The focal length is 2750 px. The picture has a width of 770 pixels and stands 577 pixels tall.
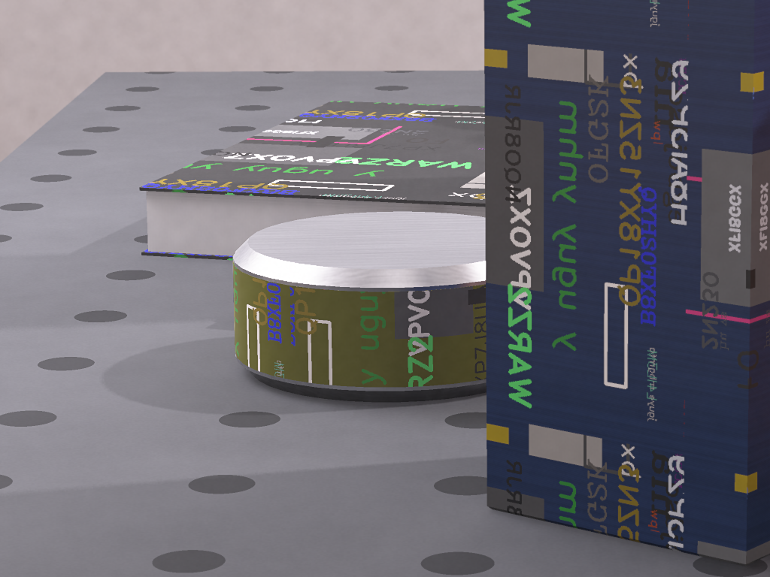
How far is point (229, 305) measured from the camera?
0.82m

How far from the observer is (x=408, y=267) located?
0.70 m

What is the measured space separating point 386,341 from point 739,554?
5.99 inches

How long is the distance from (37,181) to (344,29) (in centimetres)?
338.9

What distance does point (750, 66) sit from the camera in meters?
0.55

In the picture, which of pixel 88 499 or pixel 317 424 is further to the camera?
pixel 317 424

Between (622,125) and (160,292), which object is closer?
(622,125)

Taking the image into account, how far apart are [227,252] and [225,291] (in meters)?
0.05

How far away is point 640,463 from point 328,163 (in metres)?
0.36

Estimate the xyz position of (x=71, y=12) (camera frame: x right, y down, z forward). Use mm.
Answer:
(-506, -446, 4438)

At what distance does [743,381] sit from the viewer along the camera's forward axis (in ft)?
1.85

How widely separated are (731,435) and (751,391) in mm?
11

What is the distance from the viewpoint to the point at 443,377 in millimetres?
703

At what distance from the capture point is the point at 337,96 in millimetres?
1223

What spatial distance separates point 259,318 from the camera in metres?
0.72

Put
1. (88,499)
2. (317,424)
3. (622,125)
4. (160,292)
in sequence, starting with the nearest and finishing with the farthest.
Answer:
1. (622,125)
2. (88,499)
3. (317,424)
4. (160,292)

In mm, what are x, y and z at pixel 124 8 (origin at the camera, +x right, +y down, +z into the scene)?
(-419, -451, 4427)

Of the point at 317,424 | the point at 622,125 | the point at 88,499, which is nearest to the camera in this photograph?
the point at 622,125

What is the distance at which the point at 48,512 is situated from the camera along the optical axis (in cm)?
61.7

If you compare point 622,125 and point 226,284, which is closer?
point 622,125

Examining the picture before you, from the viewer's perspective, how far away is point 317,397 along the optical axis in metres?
0.71

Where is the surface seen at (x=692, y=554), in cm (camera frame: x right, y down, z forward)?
(6.5, 5.6, 58.1)

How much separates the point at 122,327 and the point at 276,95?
1.466 feet
